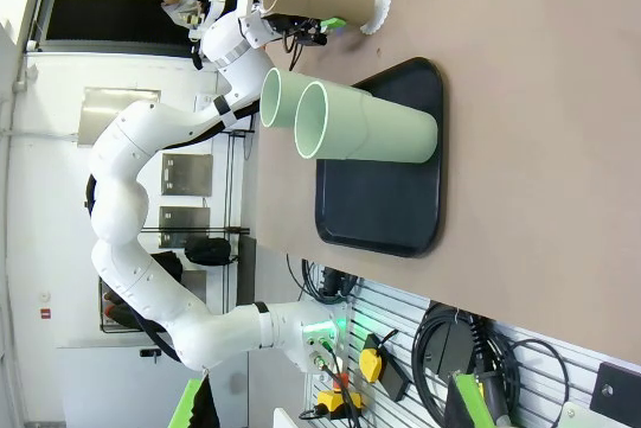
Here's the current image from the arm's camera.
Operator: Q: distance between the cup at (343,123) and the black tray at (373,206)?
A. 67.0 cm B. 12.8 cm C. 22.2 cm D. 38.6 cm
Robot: C. 22.2 cm
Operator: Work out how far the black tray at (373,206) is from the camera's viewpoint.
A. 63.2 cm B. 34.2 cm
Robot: A. 63.2 cm
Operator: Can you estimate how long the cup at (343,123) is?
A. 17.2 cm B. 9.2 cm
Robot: A. 17.2 cm
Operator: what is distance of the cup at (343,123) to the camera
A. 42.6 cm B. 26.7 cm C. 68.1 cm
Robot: A. 42.6 cm
